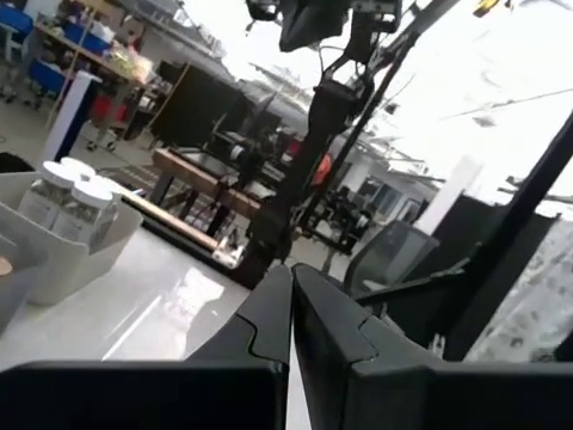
* **foreground pick, the spot at (382, 177) vs the spot at (246, 105):** the spot at (246, 105)
* **the spot at (454, 25) observed depth:** 3.68 metres
* **lens-to-spot at (146, 83) distance:** 4.54 metres
* **depth reading for the spot at (216, 31):** 4.68 metres
* **depth reading for the spot at (172, 51):** 4.71 metres
